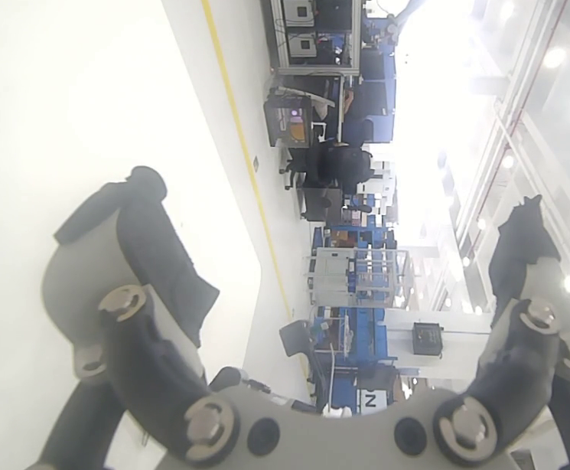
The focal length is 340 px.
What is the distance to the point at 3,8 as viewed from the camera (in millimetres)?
277

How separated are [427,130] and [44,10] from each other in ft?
24.506

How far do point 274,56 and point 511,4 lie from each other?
236.00 inches

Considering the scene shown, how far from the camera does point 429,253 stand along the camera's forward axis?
751.1 cm

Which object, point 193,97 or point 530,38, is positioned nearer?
point 193,97

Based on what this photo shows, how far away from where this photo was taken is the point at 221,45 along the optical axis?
2.218 m

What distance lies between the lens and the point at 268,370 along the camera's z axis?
4.049m

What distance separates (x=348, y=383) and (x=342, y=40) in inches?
233.41

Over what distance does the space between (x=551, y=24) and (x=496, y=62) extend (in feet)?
4.110

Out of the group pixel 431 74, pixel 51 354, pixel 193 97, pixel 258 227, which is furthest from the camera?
pixel 431 74

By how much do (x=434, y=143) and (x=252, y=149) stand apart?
5.380 meters

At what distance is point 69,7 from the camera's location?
0.328 metres

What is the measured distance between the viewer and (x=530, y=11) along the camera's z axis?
17.515 feet

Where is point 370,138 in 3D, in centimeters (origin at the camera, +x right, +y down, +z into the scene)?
(108.3, -121.6, 399.2)

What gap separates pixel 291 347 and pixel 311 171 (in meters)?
3.971

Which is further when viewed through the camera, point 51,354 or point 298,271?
point 298,271

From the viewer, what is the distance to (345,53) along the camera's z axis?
3311 mm

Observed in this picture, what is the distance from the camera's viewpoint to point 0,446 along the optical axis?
0.324 metres

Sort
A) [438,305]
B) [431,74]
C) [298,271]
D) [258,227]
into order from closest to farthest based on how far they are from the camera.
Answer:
[258,227] < [298,271] < [431,74] < [438,305]

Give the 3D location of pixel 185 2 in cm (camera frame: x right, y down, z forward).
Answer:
(-50.9, -123.3, 178.2)

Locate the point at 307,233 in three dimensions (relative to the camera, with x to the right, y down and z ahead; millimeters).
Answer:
(460, -58, 6035)

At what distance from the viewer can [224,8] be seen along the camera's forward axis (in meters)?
2.218

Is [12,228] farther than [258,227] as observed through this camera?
No
